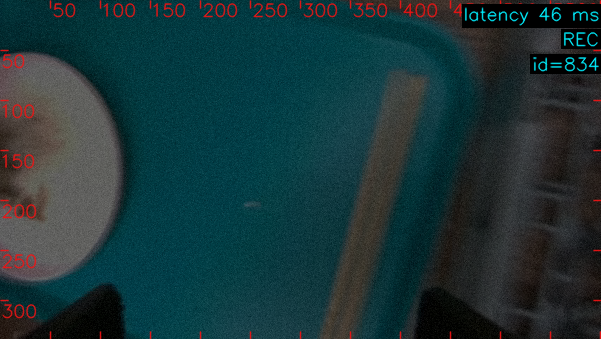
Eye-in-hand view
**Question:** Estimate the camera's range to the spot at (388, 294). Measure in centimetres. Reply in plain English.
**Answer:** Seen from the camera, the spot at (388, 294) lies at a depth of 31.3 centimeters.

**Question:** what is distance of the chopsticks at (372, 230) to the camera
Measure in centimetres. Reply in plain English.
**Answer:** The distance from the camera to the chopsticks at (372, 230) comes out to 31.1 centimeters.

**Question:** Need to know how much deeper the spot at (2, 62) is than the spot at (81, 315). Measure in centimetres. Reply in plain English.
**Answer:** Along the optical axis, the spot at (2, 62) is offset behind the spot at (81, 315) by 28.2 centimeters.

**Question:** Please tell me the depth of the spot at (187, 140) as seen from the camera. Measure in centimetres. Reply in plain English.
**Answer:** The depth at the spot at (187, 140) is 34.2 centimeters.

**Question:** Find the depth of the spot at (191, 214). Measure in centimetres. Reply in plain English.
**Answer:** From the look of it, the spot at (191, 214) is 34.5 centimeters from the camera.

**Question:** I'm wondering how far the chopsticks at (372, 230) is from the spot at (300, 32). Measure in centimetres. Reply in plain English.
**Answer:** The Euclidean distance from the spot at (300, 32) to the chopsticks at (372, 230) measures 14.5 centimeters.

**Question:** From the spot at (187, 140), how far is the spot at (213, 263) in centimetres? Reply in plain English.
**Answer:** A straight line from the spot at (187, 140) to the spot at (213, 263) would be 9.6 centimeters long.

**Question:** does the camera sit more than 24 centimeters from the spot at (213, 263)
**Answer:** Yes.

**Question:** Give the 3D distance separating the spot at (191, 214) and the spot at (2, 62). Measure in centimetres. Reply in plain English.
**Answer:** The segment joining the spot at (191, 214) and the spot at (2, 62) has a length of 20.8 centimeters.

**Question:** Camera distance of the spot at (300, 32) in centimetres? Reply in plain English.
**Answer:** The depth at the spot at (300, 32) is 31.7 centimeters.

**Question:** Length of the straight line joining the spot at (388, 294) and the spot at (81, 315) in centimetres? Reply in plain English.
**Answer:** The distance separating the spot at (388, 294) and the spot at (81, 315) is roughly 26.1 centimeters.

